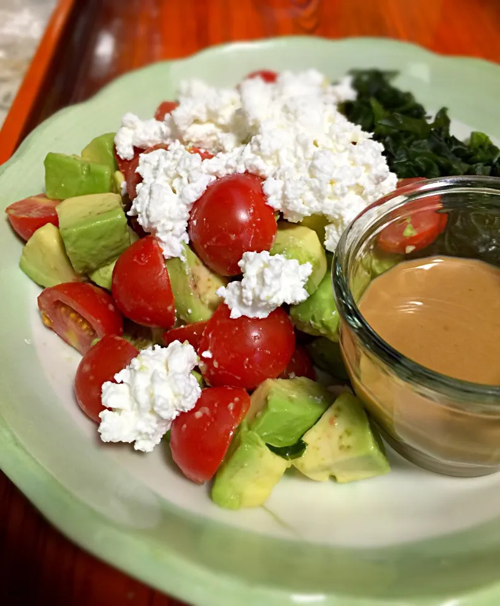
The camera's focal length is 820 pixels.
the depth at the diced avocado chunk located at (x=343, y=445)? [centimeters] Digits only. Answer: 21
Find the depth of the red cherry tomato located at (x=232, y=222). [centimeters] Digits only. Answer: 22
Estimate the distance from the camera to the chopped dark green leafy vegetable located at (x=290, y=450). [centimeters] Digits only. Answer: 21
